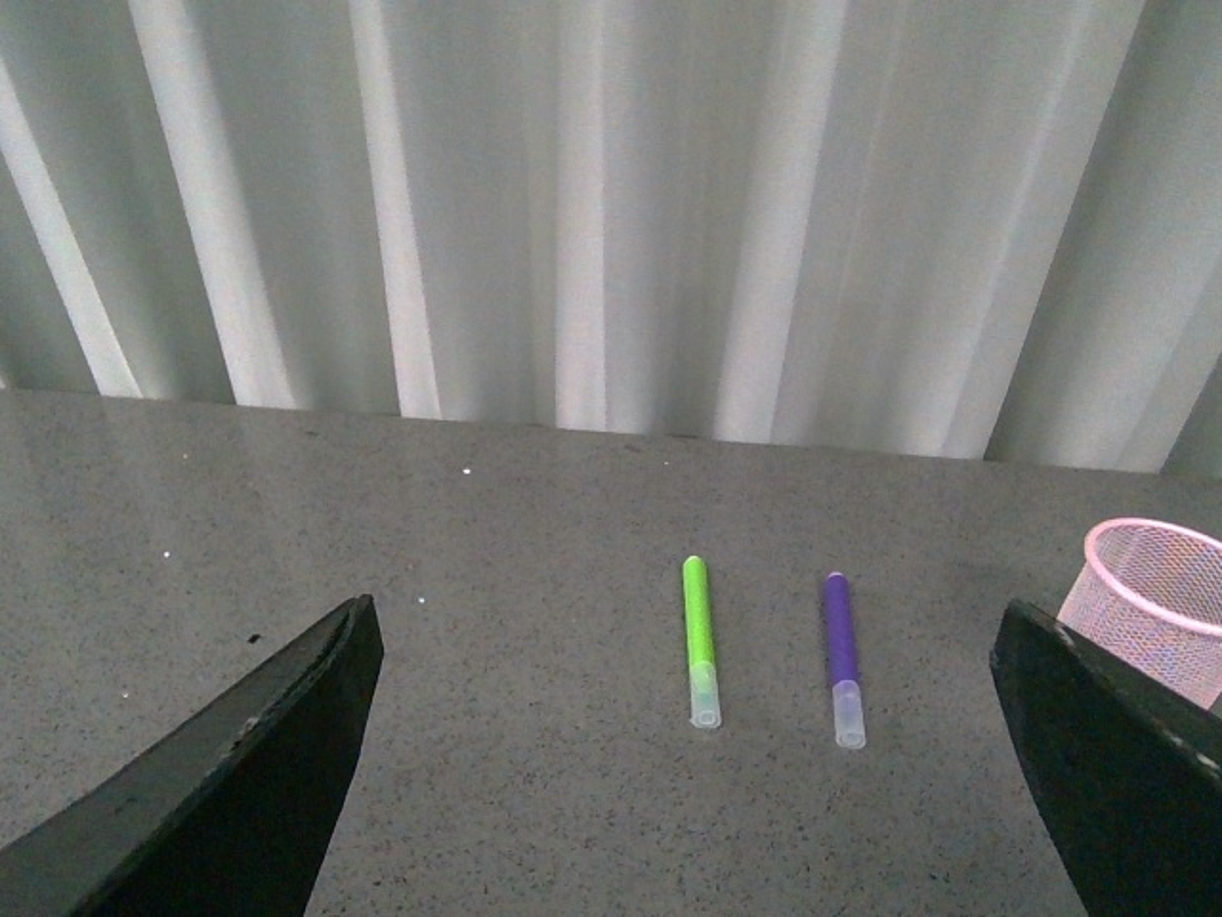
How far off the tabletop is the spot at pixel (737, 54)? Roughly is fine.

31 centimeters.

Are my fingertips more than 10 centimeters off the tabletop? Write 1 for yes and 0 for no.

1.

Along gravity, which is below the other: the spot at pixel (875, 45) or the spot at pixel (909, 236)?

The spot at pixel (909, 236).

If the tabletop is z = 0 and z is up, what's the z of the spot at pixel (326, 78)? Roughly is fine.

28 centimeters.

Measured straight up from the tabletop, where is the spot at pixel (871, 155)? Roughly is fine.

25 centimeters.

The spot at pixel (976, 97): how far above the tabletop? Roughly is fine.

29 centimeters.

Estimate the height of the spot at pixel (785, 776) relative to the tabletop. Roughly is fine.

0 centimeters.

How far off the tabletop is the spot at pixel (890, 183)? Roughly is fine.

22 centimeters.

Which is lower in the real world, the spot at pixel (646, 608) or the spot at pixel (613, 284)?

The spot at pixel (646, 608).

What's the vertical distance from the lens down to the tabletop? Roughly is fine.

33 centimeters.

